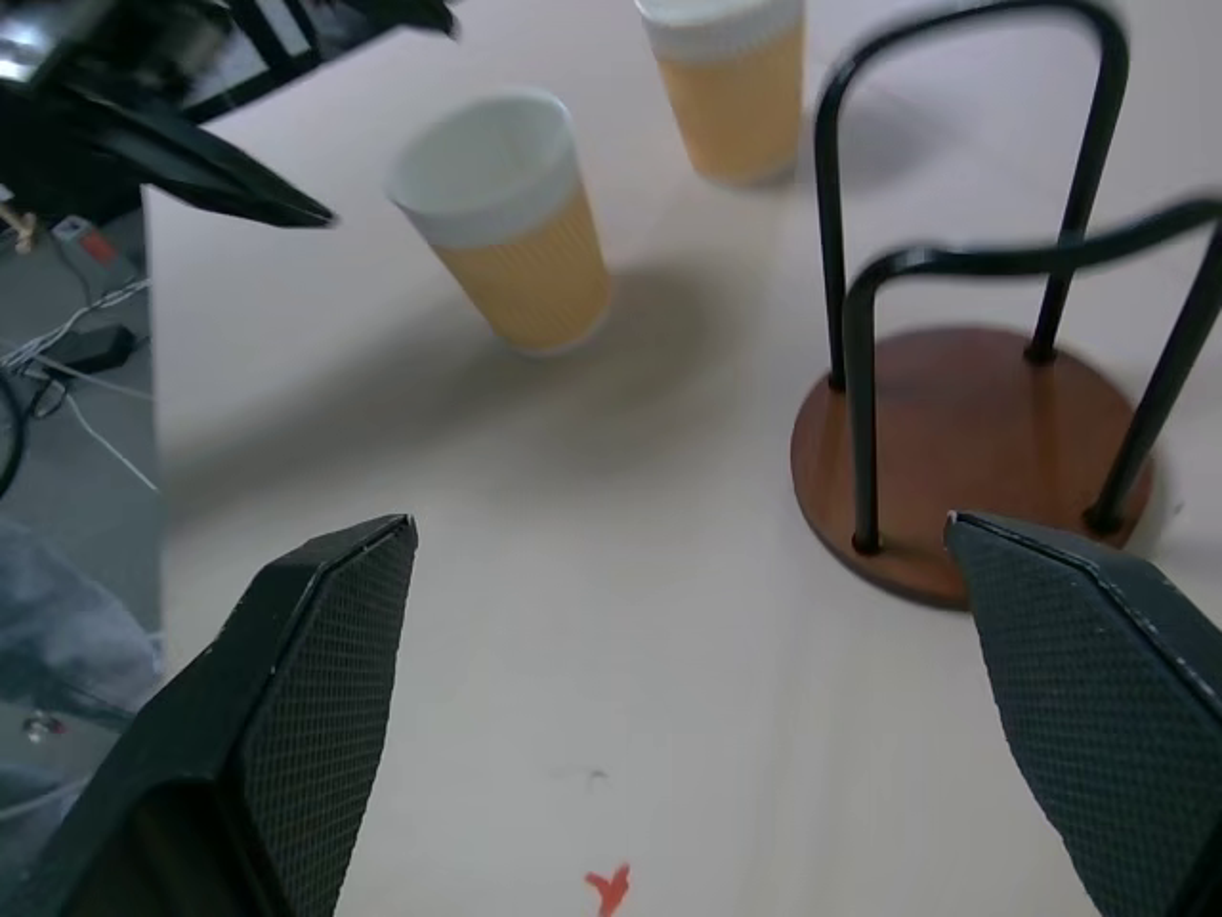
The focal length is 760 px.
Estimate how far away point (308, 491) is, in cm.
32.7
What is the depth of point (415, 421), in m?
0.333
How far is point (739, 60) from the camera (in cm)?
31.0
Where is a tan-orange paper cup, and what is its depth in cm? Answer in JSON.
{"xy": [503, 243], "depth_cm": 28.1}
